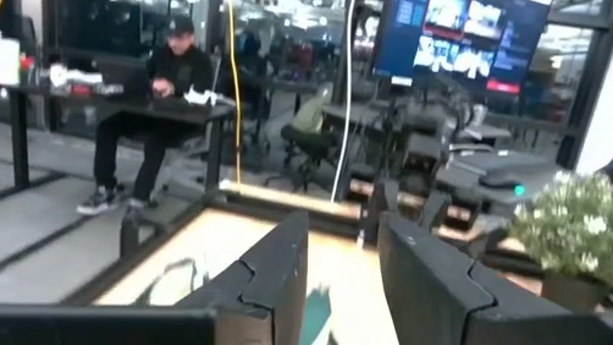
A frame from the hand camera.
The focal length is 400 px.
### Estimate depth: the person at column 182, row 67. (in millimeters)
Looks like 2730 mm.

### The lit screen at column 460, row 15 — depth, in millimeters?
Its depth is about 1212 mm.

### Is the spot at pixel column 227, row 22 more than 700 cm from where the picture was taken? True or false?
False

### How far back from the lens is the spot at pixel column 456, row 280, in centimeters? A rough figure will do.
Somewhere near 7 cm.

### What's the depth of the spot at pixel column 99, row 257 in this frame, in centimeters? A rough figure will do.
Close to 211 cm.

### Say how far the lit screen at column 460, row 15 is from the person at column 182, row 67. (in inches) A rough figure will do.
Close to 80 in.

